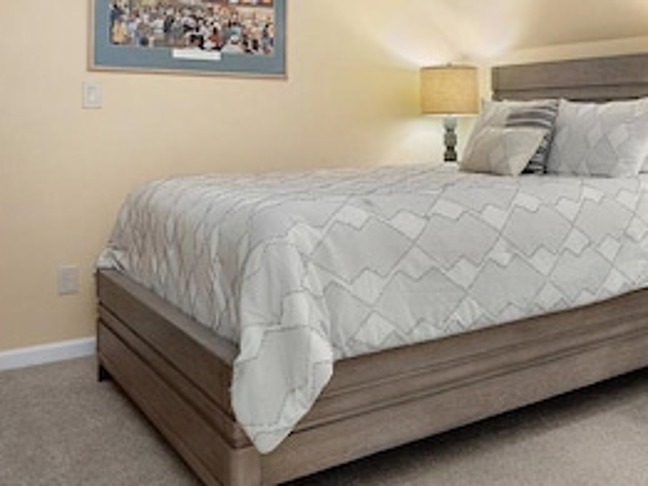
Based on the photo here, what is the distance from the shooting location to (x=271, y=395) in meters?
2.17

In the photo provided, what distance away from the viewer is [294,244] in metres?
2.23

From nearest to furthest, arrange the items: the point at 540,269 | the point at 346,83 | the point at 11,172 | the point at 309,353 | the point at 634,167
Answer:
the point at 309,353 < the point at 540,269 < the point at 634,167 < the point at 11,172 < the point at 346,83

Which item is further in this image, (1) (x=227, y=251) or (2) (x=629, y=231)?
(2) (x=629, y=231)

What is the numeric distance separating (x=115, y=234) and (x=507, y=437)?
189 centimetres

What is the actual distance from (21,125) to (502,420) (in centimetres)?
250

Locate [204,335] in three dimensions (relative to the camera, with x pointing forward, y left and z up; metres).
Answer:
(2.50, 0.33, -0.26)

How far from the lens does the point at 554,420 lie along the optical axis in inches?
115

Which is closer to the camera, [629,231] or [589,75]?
[629,231]

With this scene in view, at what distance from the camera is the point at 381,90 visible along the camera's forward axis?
15.5 ft

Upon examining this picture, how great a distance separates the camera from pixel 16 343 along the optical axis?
3.97 meters

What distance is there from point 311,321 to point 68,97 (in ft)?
7.38

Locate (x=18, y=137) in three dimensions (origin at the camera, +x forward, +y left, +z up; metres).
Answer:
(3.85, 1.33, 0.50)

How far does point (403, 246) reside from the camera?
2.43 metres

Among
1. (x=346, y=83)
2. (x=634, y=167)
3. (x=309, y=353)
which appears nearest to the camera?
(x=309, y=353)

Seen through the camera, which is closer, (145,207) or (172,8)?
(145,207)

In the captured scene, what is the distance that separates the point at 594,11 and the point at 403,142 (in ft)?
4.91

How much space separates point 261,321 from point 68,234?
83.2 inches

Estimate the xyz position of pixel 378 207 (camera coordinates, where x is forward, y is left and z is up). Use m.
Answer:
(2.45, -0.18, 0.11)

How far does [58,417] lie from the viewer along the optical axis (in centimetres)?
331

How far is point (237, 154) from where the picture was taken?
434 cm

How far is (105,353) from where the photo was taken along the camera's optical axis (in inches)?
140

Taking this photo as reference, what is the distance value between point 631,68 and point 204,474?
8.83 feet
